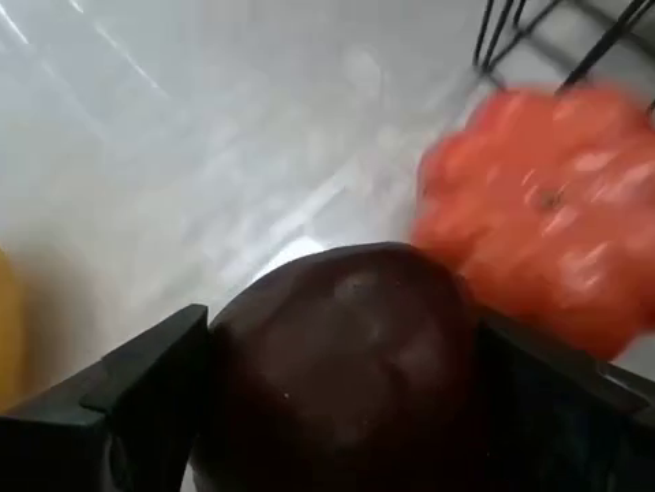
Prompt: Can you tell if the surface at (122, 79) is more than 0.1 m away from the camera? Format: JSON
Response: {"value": true}

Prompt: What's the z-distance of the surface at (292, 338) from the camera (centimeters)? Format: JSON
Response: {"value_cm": 8.6}

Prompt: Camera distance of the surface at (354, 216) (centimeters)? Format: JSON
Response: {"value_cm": 17.5}

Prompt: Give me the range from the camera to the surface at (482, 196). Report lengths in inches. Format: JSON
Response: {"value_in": 4.6}

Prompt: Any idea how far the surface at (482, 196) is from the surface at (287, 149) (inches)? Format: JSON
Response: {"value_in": 3.6}

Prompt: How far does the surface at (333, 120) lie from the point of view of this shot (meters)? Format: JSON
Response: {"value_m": 0.185}

